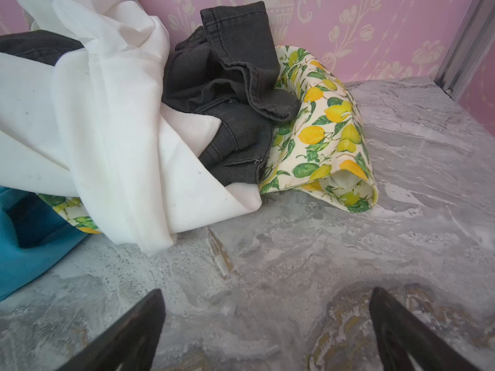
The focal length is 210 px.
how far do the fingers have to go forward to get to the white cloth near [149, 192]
Roughly 2.8 inches ahead of the tips.
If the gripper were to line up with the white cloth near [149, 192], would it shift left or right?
That's left.
